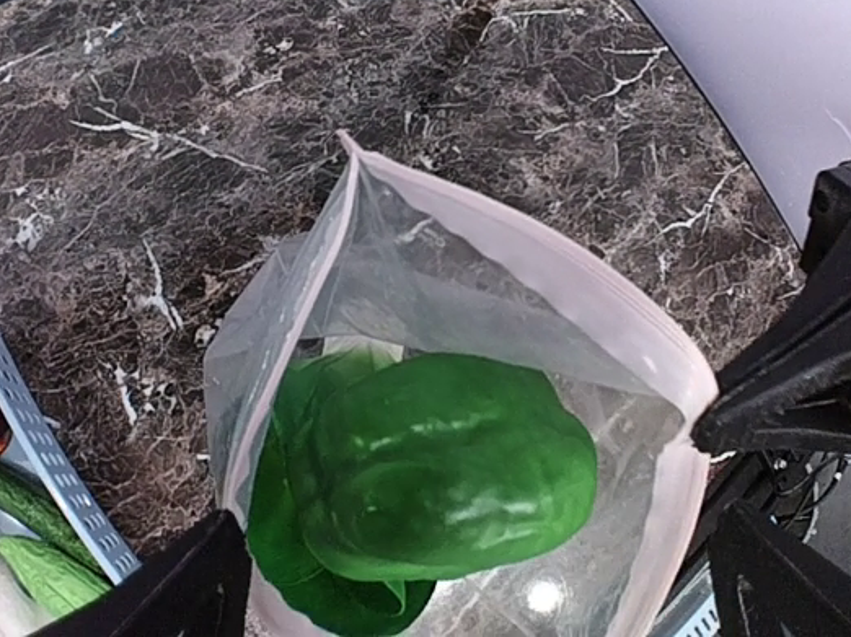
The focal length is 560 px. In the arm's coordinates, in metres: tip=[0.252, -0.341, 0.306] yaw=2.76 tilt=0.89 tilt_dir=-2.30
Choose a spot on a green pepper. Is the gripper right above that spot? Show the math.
Green pepper: at (444, 466)
Spot straight below the gripper: (415, 525)
Error right in the image ≈ 0.008 m
Error up in the image ≈ 0.016 m
Image right, in the arm's axes = (cos(yaw), sin(yaw)) = (cos(2.76), sin(2.76)) = (-0.928, 0.372)
Image up, in the arm's axes = (-sin(yaw), cos(yaw)) = (-0.372, -0.928)
Move = error right * image right + error up * image up = 0.008 * (-0.928, 0.372) + 0.016 * (-0.372, -0.928) = (-0.013, -0.012) m
New position = tip + move = (0.252, -0.341) + (-0.013, -0.012) = (0.239, -0.353) m
Distance to move = sqrt((-0.013)^2 + (-0.012)^2) = 0.018 m
Lined up (within 0.02 m)? 0.018 < 0.02, so yes
